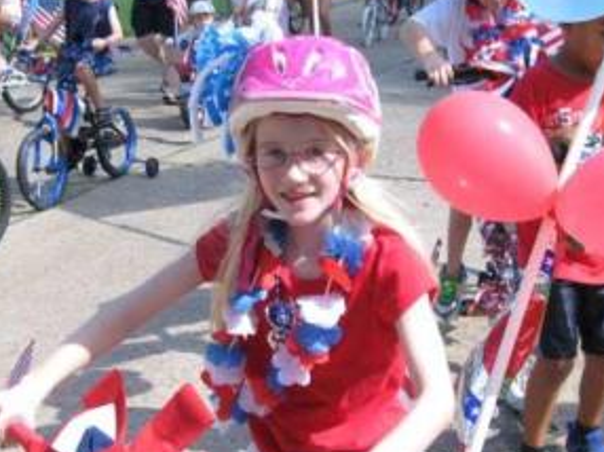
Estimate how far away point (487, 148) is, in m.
2.295
